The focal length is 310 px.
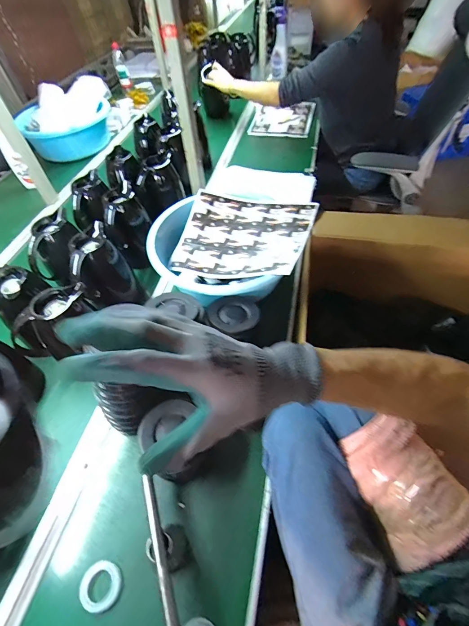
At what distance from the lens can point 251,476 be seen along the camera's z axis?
0.550 metres

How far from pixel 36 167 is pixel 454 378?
126.2cm

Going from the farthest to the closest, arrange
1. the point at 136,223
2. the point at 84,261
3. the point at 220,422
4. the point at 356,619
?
the point at 136,223
the point at 84,261
the point at 356,619
the point at 220,422

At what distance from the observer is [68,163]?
1.334 metres

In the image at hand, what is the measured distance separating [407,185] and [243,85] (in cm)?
80.7

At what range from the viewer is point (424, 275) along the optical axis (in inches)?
38.93

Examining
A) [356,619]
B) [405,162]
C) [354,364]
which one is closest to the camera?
[354,364]

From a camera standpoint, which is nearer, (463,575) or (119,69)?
(463,575)

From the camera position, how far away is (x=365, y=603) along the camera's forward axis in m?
0.378

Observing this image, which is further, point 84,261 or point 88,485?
point 84,261

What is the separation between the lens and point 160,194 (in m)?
0.931

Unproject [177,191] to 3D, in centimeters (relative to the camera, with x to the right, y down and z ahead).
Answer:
(-17.7, -37.4, 94.3)

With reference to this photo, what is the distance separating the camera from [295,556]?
430mm

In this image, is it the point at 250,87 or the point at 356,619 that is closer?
the point at 356,619

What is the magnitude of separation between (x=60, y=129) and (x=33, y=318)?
109.9 cm

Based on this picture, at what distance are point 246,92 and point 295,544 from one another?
152.9 centimetres

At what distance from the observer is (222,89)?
134.0 cm

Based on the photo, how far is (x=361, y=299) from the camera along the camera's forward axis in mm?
1122

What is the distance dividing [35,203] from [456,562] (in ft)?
4.739

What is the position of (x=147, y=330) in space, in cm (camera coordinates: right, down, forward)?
(-6.5, 1.3, 22.7)

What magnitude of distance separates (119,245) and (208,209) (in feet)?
0.870

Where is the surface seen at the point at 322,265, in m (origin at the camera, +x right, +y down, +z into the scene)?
(0.301, -0.164, 1.046)

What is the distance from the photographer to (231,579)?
1.577 ft
